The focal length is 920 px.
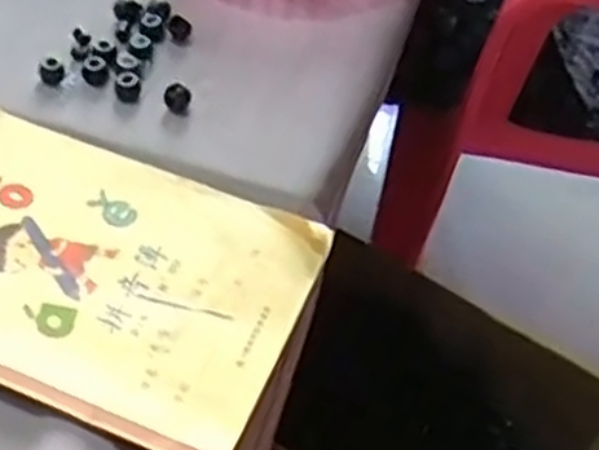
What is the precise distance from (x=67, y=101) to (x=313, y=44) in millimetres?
159

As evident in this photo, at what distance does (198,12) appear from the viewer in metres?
0.577

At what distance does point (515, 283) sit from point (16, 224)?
94.8cm

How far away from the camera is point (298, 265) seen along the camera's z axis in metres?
0.464

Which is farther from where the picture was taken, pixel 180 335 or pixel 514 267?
pixel 514 267

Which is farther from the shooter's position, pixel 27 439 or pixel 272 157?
pixel 272 157

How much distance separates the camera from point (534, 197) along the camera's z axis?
3.833ft

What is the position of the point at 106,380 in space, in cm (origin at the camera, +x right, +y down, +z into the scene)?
(-8.7, 7.0, 41.3)

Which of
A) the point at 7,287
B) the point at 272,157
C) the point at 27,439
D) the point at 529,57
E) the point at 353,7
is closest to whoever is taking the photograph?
the point at 27,439

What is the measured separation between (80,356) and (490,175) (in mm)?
812

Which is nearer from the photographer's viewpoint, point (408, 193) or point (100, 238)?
point (100, 238)

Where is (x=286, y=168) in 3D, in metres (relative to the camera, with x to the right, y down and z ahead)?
(-0.007, -0.031, 0.501)

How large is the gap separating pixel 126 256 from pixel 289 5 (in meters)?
0.224

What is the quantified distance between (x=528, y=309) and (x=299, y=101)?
0.874 meters

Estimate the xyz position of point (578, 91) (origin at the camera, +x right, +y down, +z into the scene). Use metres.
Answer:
(0.229, -0.111, 0.789)

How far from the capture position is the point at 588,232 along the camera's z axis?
1.201 m

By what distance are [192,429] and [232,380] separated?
0.105 ft

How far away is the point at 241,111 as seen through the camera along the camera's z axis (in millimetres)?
522

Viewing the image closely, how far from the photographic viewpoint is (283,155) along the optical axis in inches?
20.01

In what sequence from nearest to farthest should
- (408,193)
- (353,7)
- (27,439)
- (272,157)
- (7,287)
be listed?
(27,439) → (7,287) → (272,157) → (353,7) → (408,193)

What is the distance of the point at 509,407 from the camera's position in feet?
3.037

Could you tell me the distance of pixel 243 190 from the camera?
1.619 ft

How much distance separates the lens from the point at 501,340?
90.4cm
